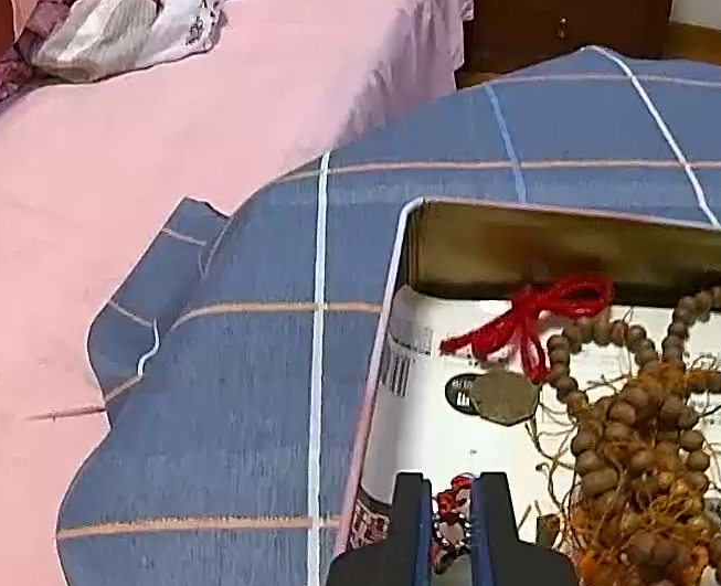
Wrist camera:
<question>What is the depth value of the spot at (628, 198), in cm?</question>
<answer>30.3 centimeters.</answer>
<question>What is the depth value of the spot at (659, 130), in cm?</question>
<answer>34.2 centimeters.</answer>
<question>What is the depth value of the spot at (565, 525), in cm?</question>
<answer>17.3 centimeters.</answer>
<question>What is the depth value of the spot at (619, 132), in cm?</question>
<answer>34.0 centimeters.</answer>
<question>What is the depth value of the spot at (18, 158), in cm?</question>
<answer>67.8 centimeters.</answer>
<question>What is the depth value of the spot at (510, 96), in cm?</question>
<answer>36.8 centimeters.</answer>
